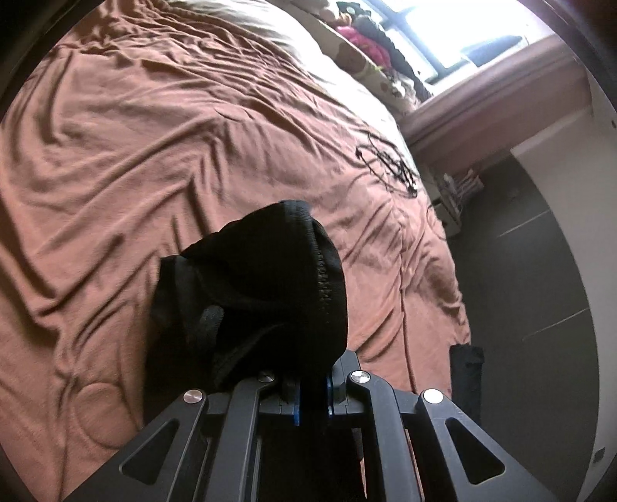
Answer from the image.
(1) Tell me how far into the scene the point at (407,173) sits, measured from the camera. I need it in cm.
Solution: 68.8 centimetres
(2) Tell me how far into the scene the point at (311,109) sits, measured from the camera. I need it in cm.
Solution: 44.2 centimetres
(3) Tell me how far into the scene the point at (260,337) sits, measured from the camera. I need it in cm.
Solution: 8.4 centimetres
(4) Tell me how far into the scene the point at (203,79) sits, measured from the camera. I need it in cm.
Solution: 26.4 centimetres
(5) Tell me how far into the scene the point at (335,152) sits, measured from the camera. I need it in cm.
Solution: 42.3 centimetres
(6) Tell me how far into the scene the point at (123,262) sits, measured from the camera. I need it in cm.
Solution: 14.8 centimetres
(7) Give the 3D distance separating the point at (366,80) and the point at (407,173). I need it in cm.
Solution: 87.9 centimetres
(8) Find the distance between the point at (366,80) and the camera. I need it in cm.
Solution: 105.5 centimetres
